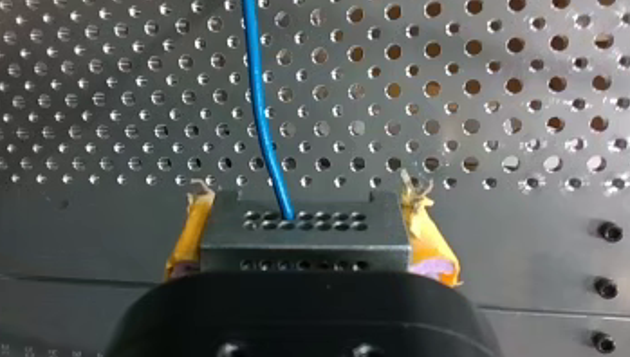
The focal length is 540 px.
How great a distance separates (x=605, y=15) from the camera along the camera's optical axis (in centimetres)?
28.2

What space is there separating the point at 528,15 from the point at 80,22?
0.275 meters

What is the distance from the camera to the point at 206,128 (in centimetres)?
34.7

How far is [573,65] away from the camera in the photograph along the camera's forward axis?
0.290 m

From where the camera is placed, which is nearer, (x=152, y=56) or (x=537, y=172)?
(x=537, y=172)

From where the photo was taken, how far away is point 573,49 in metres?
0.288

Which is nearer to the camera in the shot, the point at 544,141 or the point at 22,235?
the point at 544,141

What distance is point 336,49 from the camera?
319 mm

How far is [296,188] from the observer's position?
0.338 m

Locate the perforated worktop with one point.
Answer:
(509,69)

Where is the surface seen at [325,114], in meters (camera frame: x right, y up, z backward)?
(0.006, 0.038, -0.327)

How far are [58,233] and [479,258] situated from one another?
288 mm

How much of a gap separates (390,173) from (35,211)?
0.843ft

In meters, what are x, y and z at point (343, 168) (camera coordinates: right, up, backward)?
(0.018, 0.006, -0.329)

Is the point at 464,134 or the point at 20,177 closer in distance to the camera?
the point at 464,134

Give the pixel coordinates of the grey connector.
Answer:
(302, 247)

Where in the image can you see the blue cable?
(257, 96)

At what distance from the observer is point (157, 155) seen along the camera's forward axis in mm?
359

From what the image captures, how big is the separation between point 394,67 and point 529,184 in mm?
100

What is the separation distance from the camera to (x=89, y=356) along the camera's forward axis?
15.59 inches
